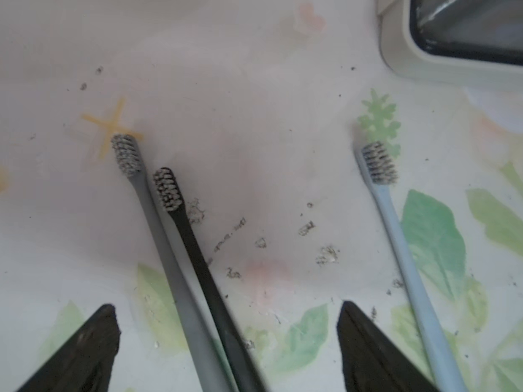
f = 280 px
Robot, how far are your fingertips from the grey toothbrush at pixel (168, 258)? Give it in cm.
~6 cm

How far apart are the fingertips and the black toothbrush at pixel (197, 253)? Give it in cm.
~5 cm

